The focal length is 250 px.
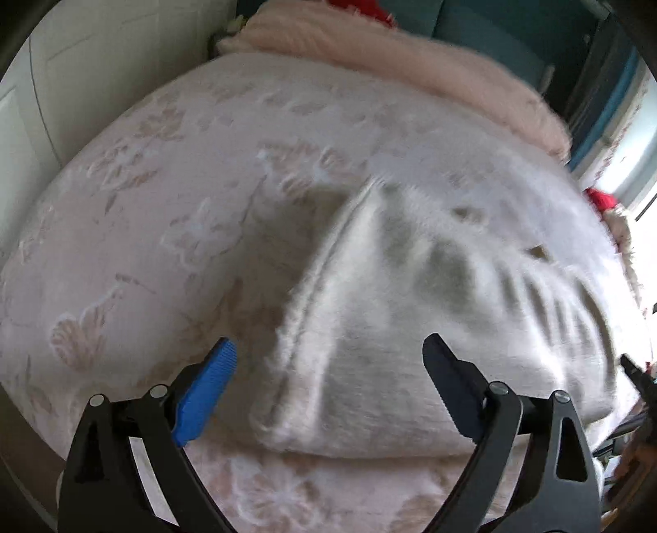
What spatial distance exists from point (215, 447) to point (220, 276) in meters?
0.13

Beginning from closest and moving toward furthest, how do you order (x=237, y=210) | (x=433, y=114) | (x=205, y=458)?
(x=205, y=458), (x=237, y=210), (x=433, y=114)

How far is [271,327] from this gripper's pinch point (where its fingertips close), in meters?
0.06

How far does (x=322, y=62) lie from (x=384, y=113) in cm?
35.3

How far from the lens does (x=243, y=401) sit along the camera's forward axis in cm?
14.0

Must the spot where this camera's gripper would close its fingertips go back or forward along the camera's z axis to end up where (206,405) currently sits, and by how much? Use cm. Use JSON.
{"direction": "back", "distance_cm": 5.4}

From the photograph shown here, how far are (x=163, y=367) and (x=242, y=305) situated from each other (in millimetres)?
77

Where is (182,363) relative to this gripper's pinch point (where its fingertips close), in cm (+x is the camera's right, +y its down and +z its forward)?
(-9.6, 3.0, 1.3)

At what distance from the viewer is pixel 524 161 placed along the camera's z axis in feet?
1.72

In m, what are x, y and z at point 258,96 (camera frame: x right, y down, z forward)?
(-0.118, -0.308, 0.366)

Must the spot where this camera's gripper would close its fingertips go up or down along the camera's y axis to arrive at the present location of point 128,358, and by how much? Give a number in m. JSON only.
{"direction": "down", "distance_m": 0.031}

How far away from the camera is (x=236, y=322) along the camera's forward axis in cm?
16.9

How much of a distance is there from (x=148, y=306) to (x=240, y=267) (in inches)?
3.23

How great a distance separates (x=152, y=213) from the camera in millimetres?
202

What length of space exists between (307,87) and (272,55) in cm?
31.7

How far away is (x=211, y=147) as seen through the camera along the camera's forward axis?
0.27 metres

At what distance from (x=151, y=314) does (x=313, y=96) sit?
0.45 metres

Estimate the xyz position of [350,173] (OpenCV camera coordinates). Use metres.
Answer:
(0.031, -0.115, 0.289)

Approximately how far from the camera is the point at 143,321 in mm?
151

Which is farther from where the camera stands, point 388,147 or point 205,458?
point 388,147

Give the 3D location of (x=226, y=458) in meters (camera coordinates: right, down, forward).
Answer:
(-0.063, 0.121, 0.118)

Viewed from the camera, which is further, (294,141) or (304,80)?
(304,80)

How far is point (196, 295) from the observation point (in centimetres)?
17.3

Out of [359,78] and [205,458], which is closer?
[205,458]

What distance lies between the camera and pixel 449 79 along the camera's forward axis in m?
0.64

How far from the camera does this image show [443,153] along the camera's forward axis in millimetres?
380

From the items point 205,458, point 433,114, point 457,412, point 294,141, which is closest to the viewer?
point 457,412
